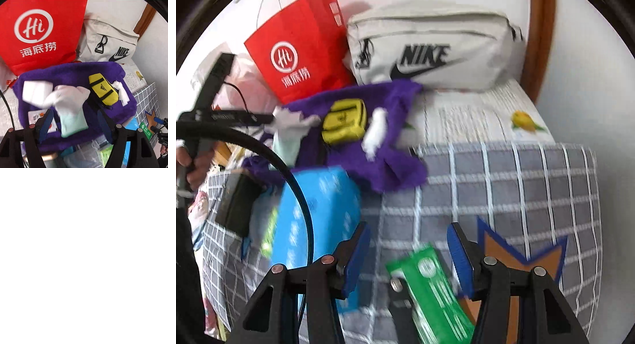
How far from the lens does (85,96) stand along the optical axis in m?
0.19

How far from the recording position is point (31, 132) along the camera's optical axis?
0.176ft

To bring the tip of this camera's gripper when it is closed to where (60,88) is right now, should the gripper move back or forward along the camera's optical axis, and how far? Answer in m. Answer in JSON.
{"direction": "forward", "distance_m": 0.025}

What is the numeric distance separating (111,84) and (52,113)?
22.1cm

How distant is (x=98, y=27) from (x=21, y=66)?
25.9 centimetres

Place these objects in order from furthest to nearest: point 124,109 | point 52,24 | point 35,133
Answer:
point 124,109 > point 52,24 > point 35,133

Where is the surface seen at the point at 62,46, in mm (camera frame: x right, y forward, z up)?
(-54, 188, 101)

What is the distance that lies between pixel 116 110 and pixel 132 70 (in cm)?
28.2

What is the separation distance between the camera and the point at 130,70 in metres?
0.38

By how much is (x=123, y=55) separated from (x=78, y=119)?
302mm

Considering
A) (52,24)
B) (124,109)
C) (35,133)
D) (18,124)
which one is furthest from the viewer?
(124,109)

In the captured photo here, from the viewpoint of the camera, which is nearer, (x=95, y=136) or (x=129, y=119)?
(x=95, y=136)

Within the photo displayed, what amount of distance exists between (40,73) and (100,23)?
0.23 meters

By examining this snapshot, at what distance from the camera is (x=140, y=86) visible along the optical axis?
33.7cm

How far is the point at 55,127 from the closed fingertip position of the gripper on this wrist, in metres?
0.07

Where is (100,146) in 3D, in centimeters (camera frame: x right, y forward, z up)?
(5.3, 17.4, -17.7)

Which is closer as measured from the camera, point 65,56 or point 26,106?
point 26,106

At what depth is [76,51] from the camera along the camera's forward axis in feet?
0.91

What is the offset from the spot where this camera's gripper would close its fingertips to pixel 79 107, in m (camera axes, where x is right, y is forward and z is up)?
(0.005, 0.039, -0.007)

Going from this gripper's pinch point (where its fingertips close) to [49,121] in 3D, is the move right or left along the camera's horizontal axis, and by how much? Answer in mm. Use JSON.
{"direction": "left", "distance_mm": 30}

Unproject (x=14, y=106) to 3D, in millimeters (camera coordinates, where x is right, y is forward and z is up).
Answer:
(-203, 159, -63)

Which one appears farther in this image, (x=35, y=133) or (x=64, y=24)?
(x=64, y=24)

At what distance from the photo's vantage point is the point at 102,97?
8.47 inches

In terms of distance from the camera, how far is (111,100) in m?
0.22

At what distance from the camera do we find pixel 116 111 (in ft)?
0.76

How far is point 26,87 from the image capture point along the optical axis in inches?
6.20
